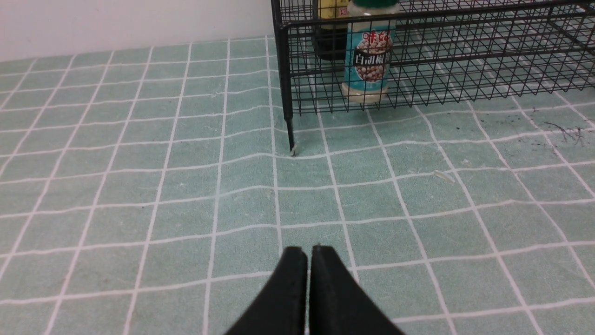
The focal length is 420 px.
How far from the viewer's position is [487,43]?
1.690 feet

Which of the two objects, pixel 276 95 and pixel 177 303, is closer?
pixel 177 303

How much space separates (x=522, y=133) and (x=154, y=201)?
330 mm

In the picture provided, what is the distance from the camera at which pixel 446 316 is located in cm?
25.4

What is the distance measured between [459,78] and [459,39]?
0.311 ft

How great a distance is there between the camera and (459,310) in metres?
0.257

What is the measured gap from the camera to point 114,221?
32.2cm

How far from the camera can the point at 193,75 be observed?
1.613 feet

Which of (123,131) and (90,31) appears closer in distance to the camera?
(123,131)

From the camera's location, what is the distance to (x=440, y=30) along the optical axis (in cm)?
54.4

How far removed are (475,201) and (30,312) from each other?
317 mm

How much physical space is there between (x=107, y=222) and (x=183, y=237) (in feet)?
0.210

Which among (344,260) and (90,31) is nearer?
(344,260)

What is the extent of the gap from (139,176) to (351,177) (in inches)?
7.09

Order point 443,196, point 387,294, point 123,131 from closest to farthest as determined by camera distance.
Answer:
point 387,294
point 443,196
point 123,131

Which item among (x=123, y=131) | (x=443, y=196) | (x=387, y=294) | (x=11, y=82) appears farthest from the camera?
(x=11, y=82)

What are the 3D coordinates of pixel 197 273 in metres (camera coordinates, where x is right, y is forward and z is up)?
(-0.068, 0.283, -0.068)

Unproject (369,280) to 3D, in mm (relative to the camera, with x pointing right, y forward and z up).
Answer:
(46, 275, -70)

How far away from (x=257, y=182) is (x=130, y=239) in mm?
105

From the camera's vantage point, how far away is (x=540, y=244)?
0.960 ft

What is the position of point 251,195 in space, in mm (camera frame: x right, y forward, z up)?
(-38, 337, -18)

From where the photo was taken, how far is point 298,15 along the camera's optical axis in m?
0.540

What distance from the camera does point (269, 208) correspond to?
1.070ft
